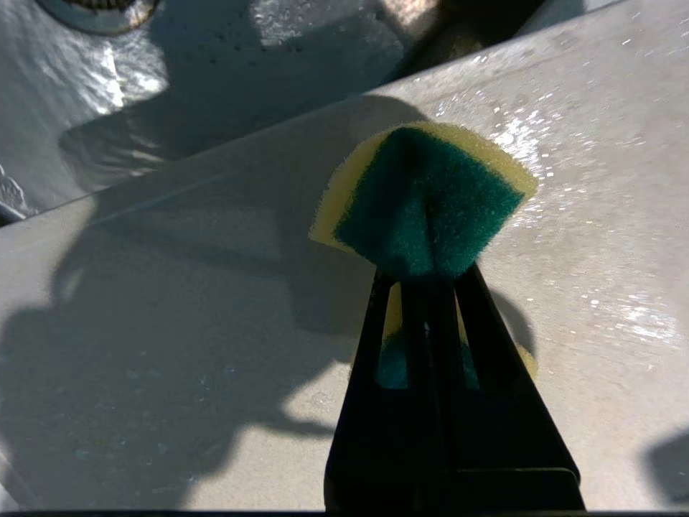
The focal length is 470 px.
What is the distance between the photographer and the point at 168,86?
497mm

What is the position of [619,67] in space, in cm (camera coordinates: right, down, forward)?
(9.1, -6.4, 14.7)

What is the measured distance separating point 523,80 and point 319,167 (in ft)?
0.24

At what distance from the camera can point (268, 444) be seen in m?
0.20

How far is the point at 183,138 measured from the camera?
1.660 feet

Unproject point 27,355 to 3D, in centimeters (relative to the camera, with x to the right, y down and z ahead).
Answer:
(-12.8, 3.9, 19.9)

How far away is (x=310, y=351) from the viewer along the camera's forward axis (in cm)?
18.4

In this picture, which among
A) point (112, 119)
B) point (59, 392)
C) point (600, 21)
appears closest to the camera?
point (600, 21)

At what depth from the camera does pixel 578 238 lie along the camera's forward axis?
6.60 inches

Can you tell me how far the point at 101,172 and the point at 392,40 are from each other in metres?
0.33

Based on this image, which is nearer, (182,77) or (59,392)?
(59,392)

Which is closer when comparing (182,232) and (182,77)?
(182,232)

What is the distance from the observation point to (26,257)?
18.7 cm

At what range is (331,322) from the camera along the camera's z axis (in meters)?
0.18

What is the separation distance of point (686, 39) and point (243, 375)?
199 millimetres

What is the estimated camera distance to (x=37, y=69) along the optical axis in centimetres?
47.4

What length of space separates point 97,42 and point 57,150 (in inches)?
4.49

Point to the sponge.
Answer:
(425,201)
